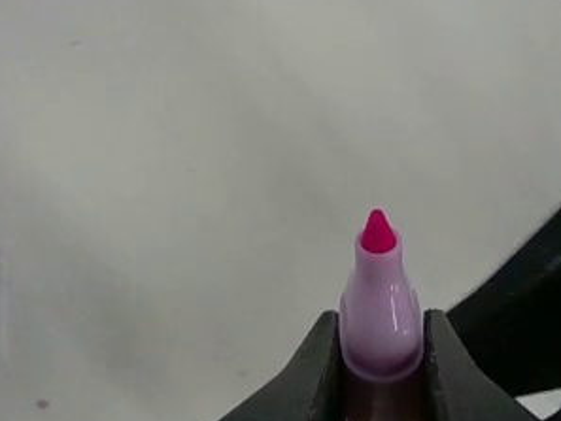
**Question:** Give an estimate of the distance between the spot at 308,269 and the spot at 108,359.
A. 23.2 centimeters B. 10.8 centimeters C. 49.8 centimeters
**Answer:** B. 10.8 centimeters

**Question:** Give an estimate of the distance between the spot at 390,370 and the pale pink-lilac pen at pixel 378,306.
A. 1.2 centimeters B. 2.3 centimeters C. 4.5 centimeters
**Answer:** A. 1.2 centimeters

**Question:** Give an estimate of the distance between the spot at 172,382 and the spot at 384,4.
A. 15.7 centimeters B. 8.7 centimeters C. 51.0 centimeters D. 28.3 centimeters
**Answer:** D. 28.3 centimeters

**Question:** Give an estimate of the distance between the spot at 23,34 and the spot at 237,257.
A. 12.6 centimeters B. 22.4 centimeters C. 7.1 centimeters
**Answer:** A. 12.6 centimeters

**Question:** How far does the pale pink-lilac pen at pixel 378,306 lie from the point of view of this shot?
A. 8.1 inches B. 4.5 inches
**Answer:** B. 4.5 inches

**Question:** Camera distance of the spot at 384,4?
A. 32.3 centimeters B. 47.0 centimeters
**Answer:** B. 47.0 centimeters

